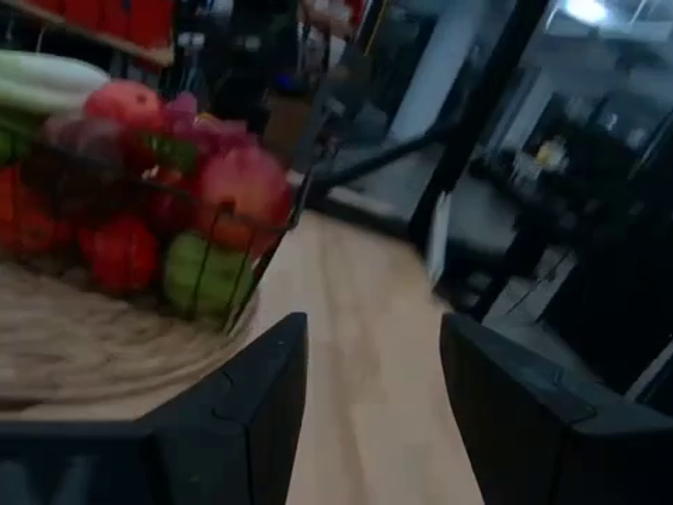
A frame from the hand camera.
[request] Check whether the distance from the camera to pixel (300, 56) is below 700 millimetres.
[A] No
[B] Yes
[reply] [B]
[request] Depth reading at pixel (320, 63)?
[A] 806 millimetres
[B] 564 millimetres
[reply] [B]
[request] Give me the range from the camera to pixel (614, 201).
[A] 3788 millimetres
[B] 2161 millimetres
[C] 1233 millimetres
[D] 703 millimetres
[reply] [D]
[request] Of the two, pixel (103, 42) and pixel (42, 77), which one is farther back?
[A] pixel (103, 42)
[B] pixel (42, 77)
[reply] [A]
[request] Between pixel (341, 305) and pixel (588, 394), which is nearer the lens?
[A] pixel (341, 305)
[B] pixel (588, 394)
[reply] [B]
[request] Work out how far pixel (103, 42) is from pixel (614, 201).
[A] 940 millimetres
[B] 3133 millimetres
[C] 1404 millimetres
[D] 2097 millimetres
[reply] [D]
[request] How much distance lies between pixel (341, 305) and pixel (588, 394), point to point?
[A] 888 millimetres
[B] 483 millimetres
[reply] [B]
